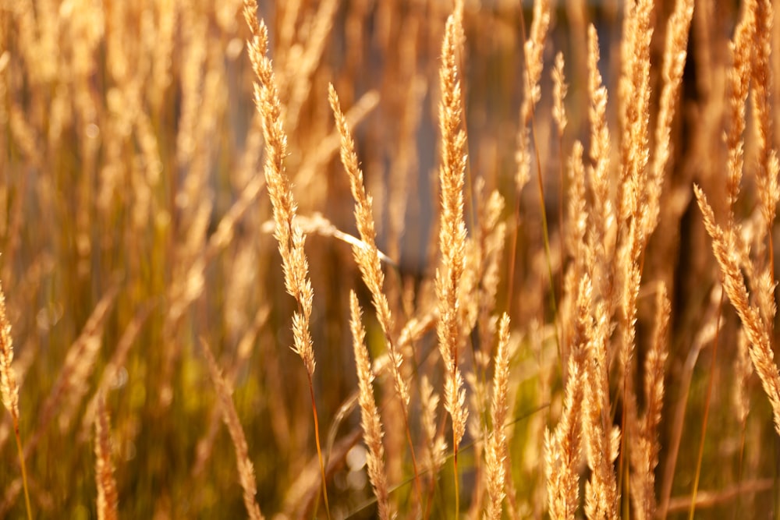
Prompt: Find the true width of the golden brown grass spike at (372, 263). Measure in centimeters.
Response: 1.0 cm

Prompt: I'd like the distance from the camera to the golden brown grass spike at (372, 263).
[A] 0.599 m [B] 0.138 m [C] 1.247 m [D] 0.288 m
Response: [A]

